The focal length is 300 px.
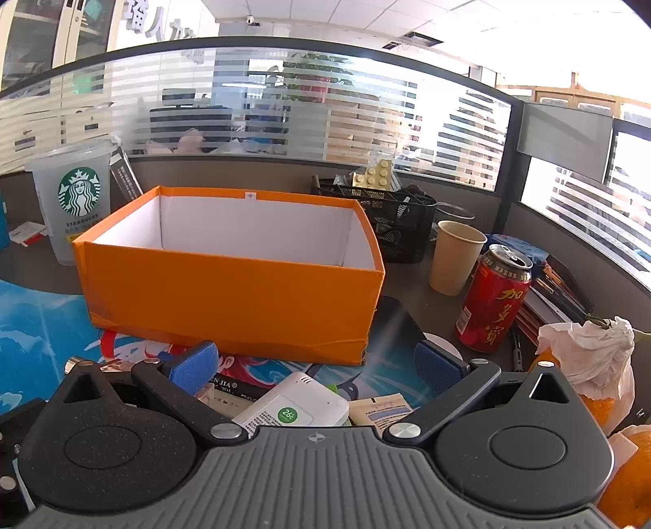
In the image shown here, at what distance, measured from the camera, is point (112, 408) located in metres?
0.055

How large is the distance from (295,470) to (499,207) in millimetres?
691

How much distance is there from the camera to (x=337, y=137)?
1.643ft

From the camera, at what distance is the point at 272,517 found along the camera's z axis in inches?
1.35

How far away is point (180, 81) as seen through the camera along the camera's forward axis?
0.422m

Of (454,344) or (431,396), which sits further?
(454,344)

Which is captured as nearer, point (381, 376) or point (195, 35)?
point (381, 376)

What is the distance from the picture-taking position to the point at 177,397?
0.218 ft

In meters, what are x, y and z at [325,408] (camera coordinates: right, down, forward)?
(0.008, 0.093, 0.190)

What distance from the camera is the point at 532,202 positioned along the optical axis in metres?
0.491

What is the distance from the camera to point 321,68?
0.437 meters

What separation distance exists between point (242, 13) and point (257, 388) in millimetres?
5015

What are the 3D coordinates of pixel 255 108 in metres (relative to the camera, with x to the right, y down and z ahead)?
(-0.099, -0.278, 0.464)

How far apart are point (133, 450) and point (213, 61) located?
0.555 metres

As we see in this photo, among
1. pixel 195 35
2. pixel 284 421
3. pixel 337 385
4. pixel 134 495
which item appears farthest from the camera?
pixel 195 35

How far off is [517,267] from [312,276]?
0.209 m

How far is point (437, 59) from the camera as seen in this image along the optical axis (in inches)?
161.14
